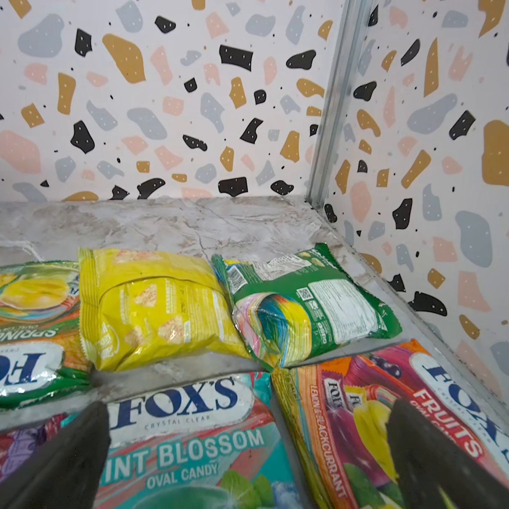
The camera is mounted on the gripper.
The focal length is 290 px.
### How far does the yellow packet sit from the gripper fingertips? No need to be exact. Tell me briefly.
About 6 in straight-line.

